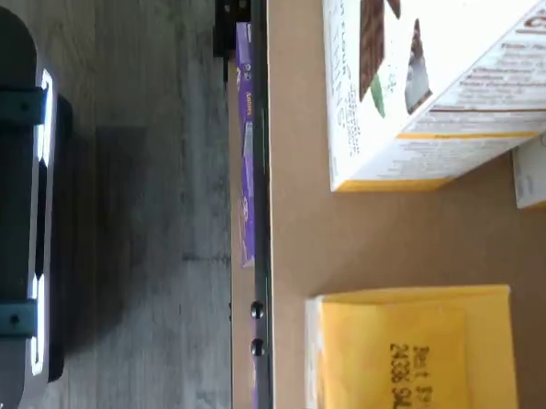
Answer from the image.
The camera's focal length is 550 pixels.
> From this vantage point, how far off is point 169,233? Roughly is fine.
It's 0.98 m away.
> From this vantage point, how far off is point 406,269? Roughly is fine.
It's 0.26 m away.
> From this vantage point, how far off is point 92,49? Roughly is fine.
It's 1.03 m away.
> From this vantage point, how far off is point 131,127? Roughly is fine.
It's 1.01 m away.
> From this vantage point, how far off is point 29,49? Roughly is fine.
It's 0.67 m away.
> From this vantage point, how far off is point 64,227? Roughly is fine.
It's 0.97 m away.
